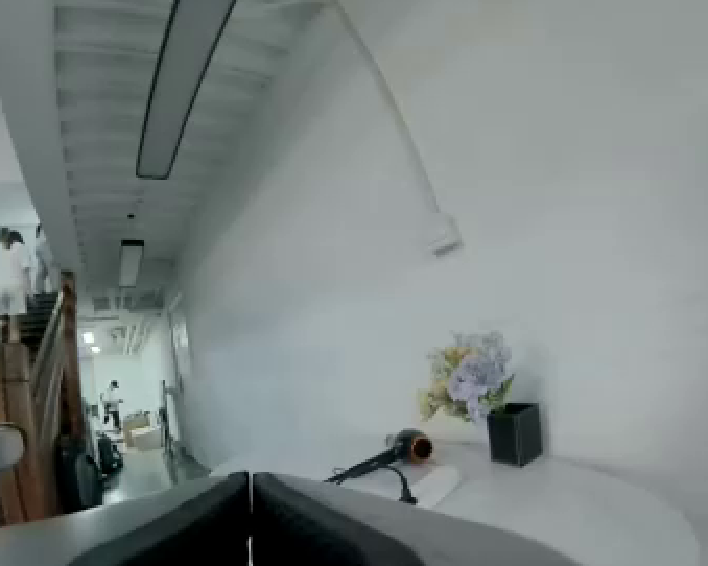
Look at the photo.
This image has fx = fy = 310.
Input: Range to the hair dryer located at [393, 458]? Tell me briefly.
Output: Approximately 0.77 metres.
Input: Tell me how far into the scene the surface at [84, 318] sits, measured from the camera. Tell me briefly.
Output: Somewhere near 3.09 metres.
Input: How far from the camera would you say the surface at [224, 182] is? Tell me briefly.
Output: Somewhere near 2.24 metres.
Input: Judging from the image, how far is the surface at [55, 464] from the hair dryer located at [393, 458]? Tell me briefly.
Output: Best guess: 2.56 metres.
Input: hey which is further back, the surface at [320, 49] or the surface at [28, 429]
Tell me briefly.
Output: The surface at [320, 49] lies farther out.
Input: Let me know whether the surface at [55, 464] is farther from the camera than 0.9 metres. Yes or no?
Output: Yes
